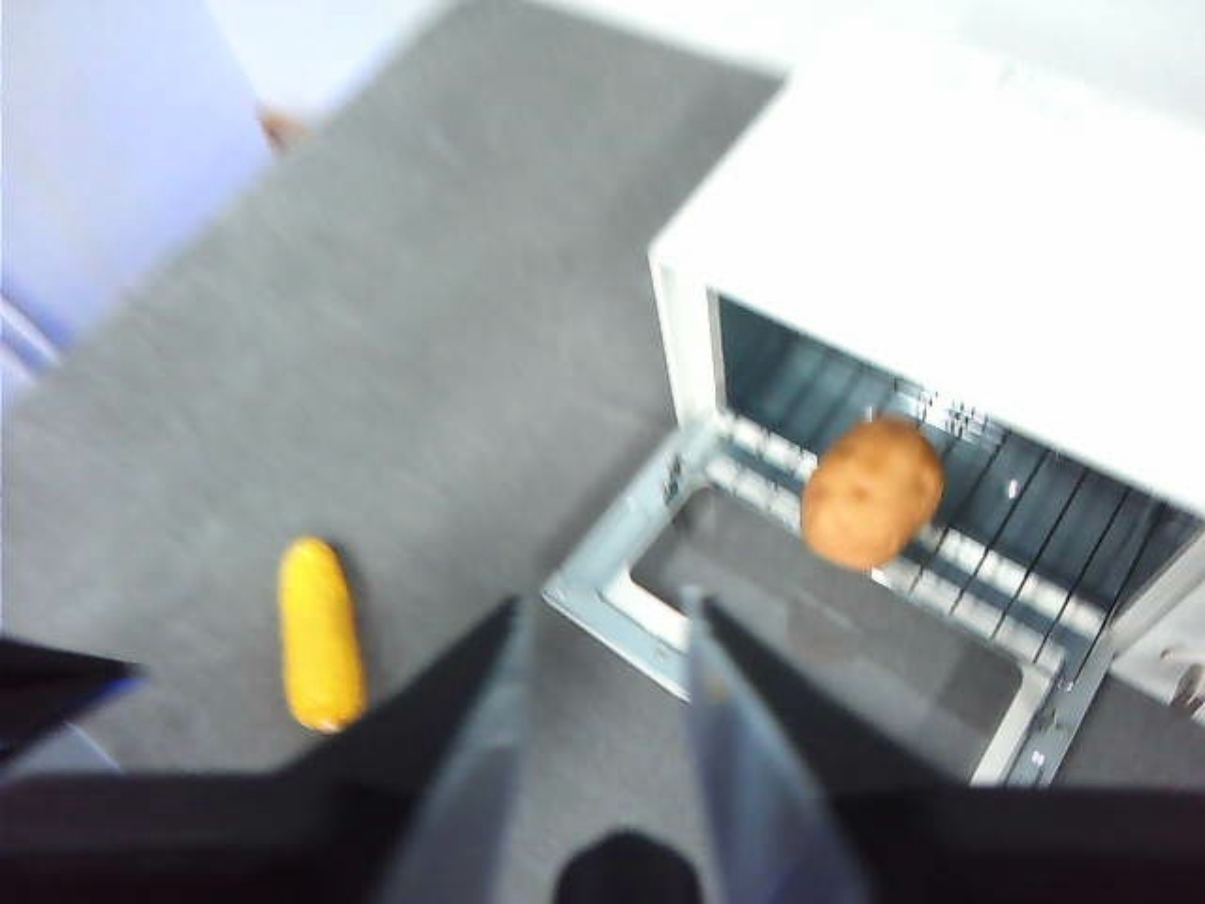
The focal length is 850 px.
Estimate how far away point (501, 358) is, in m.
0.69
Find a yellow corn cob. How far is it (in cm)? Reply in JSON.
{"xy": [324, 673], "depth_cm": 53.3}
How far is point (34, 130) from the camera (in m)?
1.17
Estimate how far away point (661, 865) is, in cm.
18.6
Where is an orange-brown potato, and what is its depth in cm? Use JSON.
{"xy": [872, 494], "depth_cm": 42.7}
